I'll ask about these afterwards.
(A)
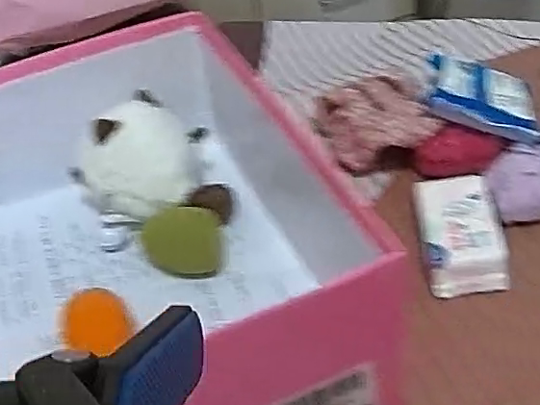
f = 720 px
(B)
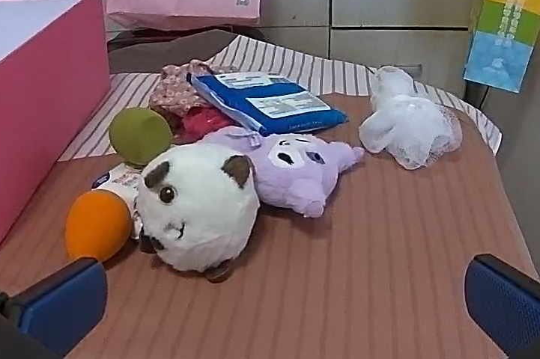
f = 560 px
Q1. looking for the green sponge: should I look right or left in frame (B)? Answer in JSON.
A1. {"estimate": "left"}

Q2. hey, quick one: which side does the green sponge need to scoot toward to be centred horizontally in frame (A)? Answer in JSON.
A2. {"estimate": "right"}

